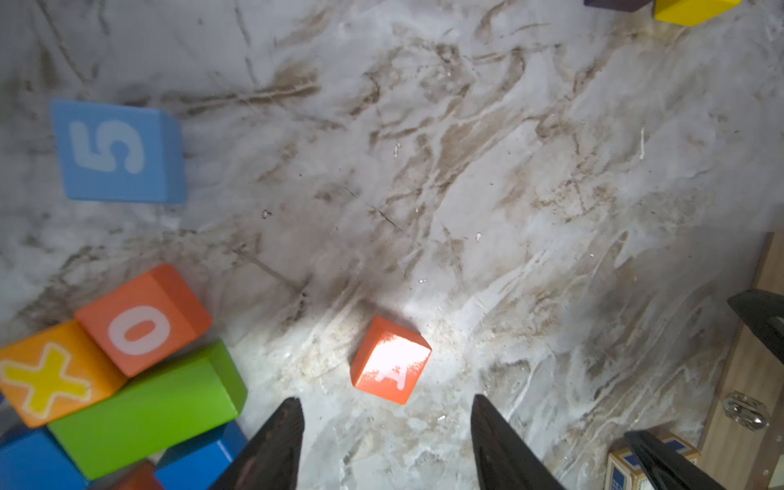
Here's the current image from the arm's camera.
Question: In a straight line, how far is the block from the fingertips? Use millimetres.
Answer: 34 mm.

